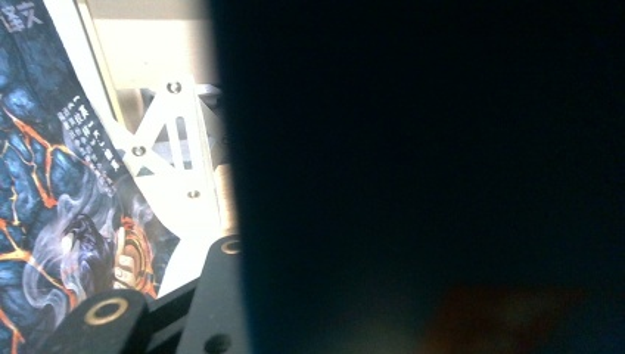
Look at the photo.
**Question:** Tell me the distance from the camera to the spot at pixel x=158, y=251. Answer in centimetres. Just the number.
**Answer:** 27

**Question:** Which of the dark illustrated book and the spot at pixel x=179, y=102 is at the front, depth-wise?
**Answer:** dark illustrated book

